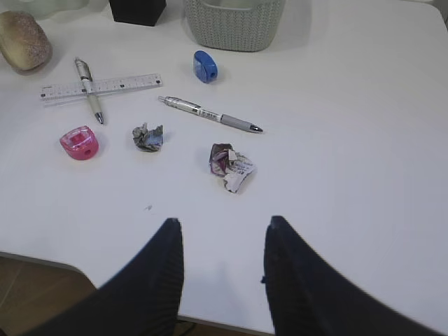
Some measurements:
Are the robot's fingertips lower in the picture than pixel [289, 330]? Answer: No.
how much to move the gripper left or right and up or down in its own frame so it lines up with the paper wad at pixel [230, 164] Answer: Go 1.4 centimetres right and 9.8 centimetres down.
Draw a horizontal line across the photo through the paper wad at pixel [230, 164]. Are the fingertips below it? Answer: Yes.
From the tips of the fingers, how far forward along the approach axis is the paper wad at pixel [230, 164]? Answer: It's 25.0 centimetres.
